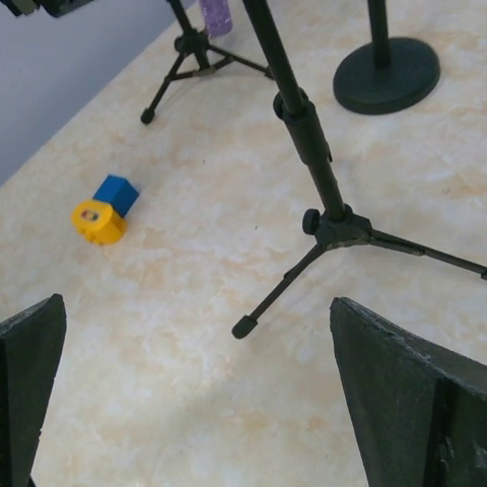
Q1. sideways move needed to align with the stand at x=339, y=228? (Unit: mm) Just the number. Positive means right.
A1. 102

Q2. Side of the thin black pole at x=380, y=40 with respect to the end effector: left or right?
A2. right

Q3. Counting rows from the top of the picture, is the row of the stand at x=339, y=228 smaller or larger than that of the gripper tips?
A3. smaller

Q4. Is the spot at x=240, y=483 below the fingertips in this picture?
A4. yes

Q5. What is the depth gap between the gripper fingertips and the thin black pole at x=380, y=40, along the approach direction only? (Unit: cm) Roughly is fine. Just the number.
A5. 37

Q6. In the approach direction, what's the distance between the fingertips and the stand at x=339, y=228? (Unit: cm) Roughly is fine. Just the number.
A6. 14

